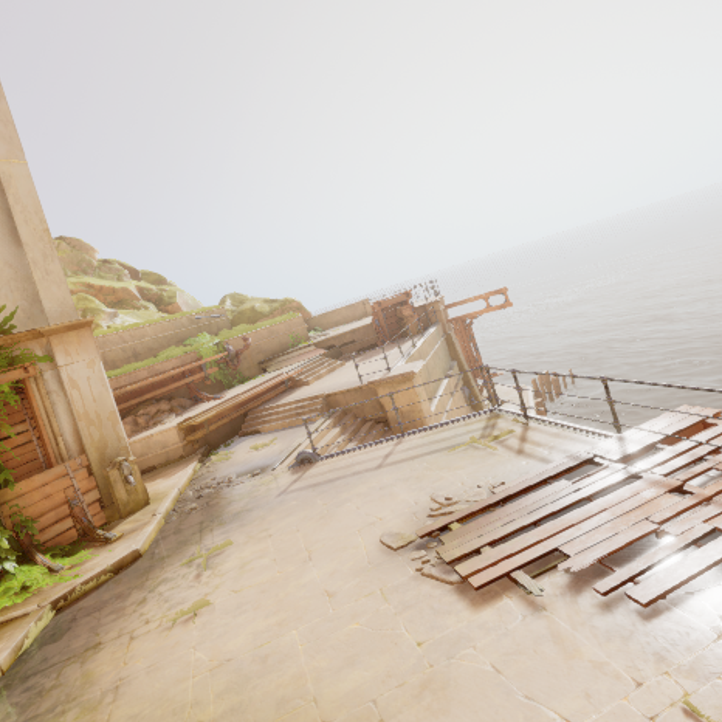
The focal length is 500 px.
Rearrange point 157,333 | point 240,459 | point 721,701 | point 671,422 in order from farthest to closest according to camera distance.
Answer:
point 157,333, point 240,459, point 671,422, point 721,701

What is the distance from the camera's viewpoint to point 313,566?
6.99m

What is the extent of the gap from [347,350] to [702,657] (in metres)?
20.4

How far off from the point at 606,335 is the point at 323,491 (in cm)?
4636

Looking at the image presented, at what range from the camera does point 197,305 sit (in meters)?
32.1

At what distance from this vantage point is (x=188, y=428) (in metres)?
15.2

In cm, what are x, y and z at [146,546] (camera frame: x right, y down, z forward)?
(-402, 340, 935)

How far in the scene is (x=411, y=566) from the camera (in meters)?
6.32

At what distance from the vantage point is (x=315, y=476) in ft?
34.4

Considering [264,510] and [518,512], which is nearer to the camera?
[518,512]

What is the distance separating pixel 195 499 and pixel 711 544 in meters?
9.57

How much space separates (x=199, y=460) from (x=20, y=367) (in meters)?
5.67

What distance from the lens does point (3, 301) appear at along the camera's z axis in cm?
1001

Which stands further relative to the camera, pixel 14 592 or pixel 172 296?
pixel 172 296

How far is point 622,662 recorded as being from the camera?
13.8ft

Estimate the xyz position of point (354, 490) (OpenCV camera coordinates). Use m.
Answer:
(-0.16, 2.27, 9.15)

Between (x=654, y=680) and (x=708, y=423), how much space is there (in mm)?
4695

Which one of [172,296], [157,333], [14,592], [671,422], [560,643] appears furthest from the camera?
[172,296]

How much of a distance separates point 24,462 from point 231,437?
286 inches

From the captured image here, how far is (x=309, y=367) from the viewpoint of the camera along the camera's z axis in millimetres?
20680

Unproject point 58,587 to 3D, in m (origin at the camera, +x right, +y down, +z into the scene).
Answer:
(-5.09, 3.76, 8.38)

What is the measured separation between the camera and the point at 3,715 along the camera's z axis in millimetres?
5807

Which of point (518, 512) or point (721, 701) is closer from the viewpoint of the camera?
point (721, 701)
